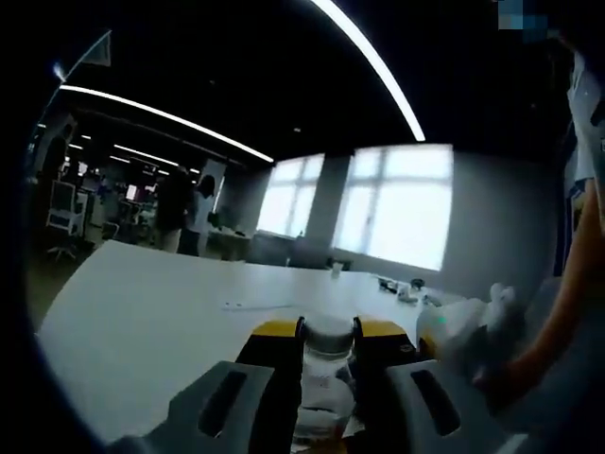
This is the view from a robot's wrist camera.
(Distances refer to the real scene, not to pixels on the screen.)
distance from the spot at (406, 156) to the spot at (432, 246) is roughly 137 cm
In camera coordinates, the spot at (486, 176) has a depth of 185 cm.
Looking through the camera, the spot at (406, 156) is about 264 cm away.
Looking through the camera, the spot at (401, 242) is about 248 cm away.
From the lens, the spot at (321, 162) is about 366 cm away.
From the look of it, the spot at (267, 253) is 240 cm from the camera.
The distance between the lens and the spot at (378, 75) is 149 cm.
